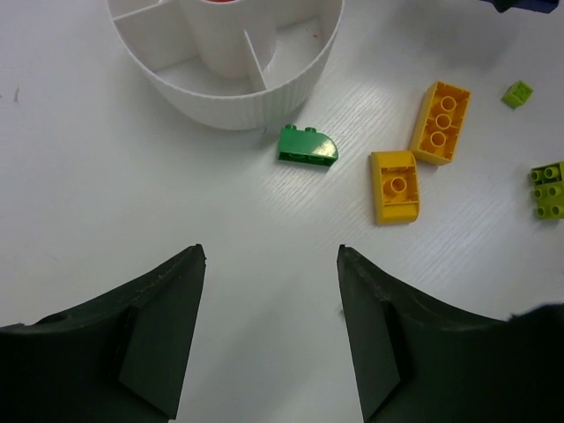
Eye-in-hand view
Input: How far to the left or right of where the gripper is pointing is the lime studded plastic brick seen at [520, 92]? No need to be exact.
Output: Measured sideways from the fingers, the position of the lime studded plastic brick seen at [520, 92] is 0.22 m right.
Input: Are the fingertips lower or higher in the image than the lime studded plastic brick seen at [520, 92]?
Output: The fingertips are lower in the image.
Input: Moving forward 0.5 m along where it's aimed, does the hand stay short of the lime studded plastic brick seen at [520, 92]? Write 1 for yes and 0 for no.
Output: 0
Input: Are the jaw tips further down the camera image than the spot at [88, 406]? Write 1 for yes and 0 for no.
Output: 0.
